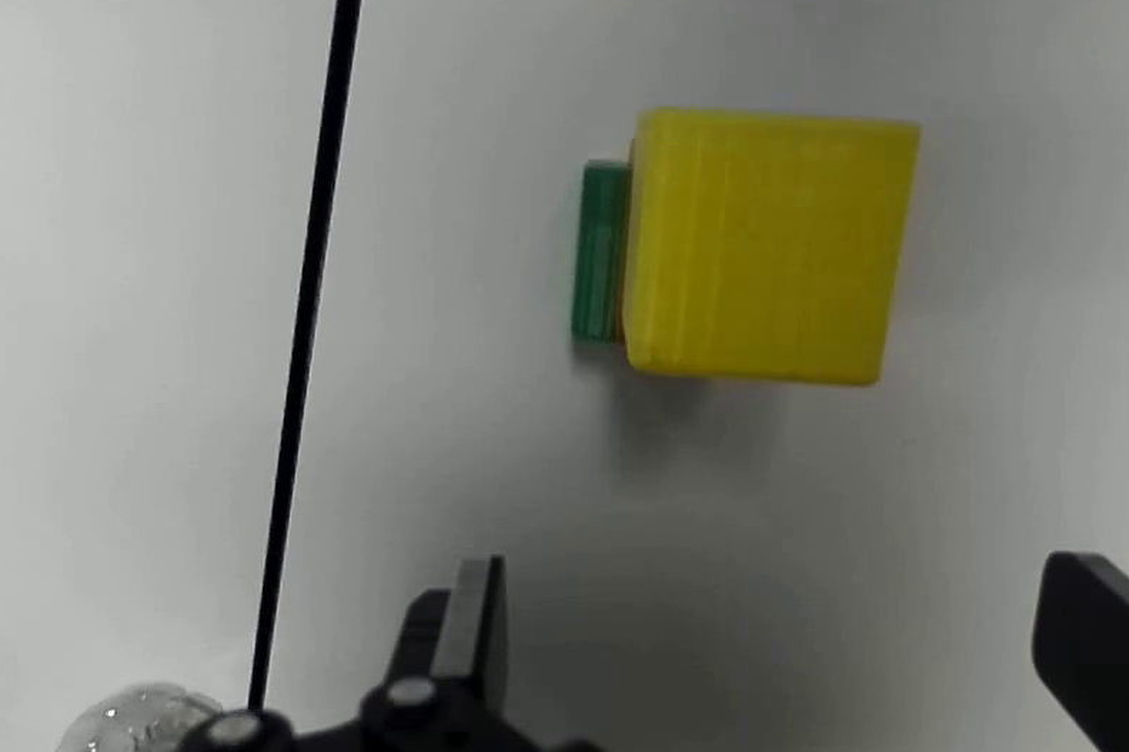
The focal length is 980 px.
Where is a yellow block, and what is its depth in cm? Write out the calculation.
Pixel: (770, 247)
Endpoints: (628, 238), (899, 255)
Size in pixels = √((899 - 628)² + (255 - 238)²) = 272 px
True size ≈ 5.0 cm
Distance = focal length · true size / size in pixels = 980 · 5.0 / 272 = 18.0 cm
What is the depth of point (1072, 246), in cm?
32.6
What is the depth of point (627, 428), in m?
0.353
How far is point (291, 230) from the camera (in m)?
0.334
